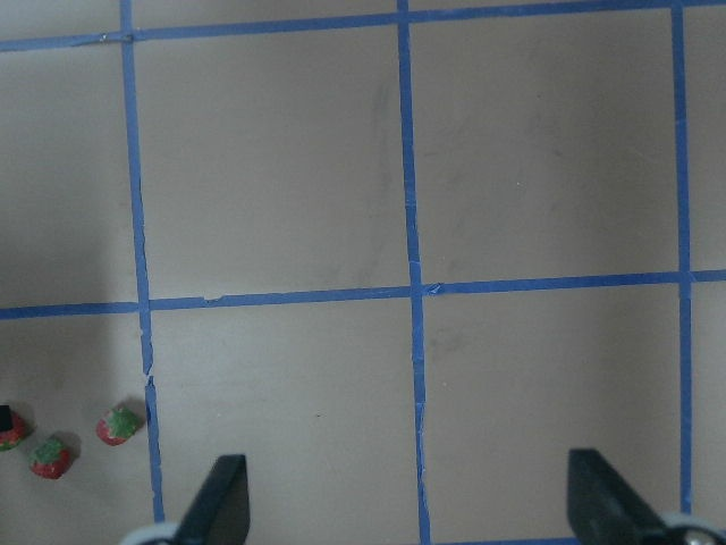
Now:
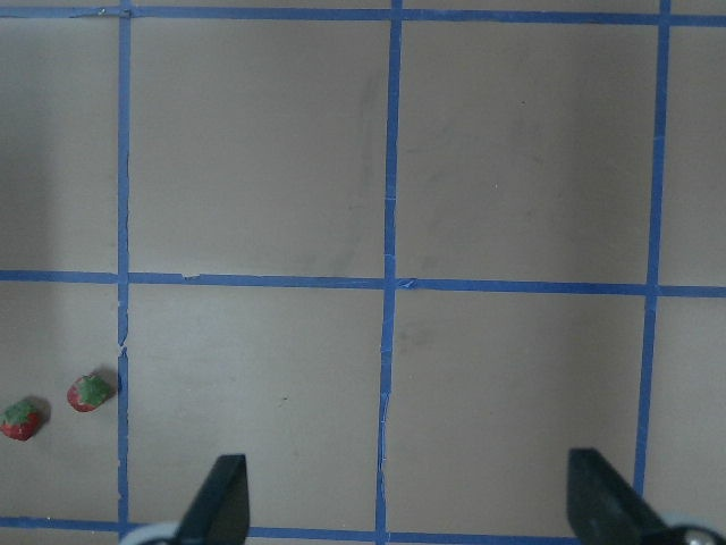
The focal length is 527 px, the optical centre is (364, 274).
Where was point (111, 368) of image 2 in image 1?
[139, 398]
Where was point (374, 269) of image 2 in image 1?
[400, 277]
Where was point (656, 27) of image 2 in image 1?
[668, 10]
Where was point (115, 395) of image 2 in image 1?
[144, 426]
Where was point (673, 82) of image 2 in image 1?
[690, 63]
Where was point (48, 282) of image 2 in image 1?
[68, 315]
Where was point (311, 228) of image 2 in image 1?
[332, 241]
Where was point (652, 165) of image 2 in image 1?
[675, 149]
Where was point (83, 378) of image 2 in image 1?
[111, 411]
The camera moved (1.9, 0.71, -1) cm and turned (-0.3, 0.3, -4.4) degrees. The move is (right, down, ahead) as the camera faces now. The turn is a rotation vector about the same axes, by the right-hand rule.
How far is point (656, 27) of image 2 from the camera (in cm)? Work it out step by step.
Same point in image 1: (668, 10)
Lens distortion: small
With the camera's turn undone = (668, 10) rotated by (0.3, -0.3, 4.4) degrees = (685, 31)
Parallax in x = 685 − 656 = 29 px
Pixels from centre = 685 − 364 = 321 px
Depth = (focal length × move right − pixels from centre × move ahead) / parallax = (527 × 1.9 − 321 × (-1)) / 29 = (1001.3 − (-321)) / 29 = 1322.3 / 29 = 45.6 cm
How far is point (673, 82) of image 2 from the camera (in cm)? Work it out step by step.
Same point in image 1: (690, 63)
Lens distortion: small
With the camera's turn undone = (690, 63) rotated by (0.3, -0.3, 4.4) degrees = (702, 86)
Parallax in x = 702 − 673 = 29 px
Pixels from centre = 702 − 364 = 338 px
Depth = (focal length × move right − pixels from centre × move ahead) / parallax = (527 × 1.9 − 338 × (-1)) / 29 = (1001.3 − (-338)) / 29 = 1339.3 / 29 = 46.2 cm
